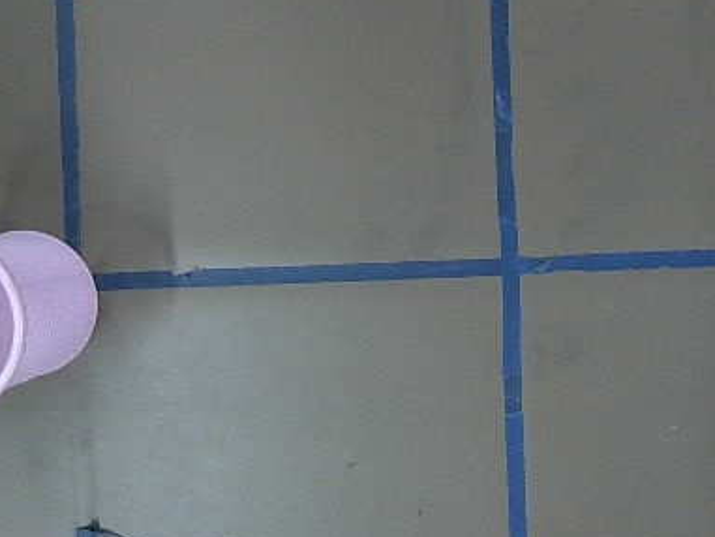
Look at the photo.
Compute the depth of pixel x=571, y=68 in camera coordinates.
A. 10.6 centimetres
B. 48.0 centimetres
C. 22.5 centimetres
B
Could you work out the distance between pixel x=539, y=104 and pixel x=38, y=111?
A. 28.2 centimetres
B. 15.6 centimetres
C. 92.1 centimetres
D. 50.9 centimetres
A
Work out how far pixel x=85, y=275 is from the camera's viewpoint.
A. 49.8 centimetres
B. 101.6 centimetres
A
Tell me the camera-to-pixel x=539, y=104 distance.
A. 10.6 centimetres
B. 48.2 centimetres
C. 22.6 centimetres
B
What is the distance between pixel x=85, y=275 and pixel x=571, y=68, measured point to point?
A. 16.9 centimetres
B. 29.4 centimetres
B
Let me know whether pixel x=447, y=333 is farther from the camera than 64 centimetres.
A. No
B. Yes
A
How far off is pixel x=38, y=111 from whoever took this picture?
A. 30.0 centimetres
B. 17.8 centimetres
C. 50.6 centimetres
C
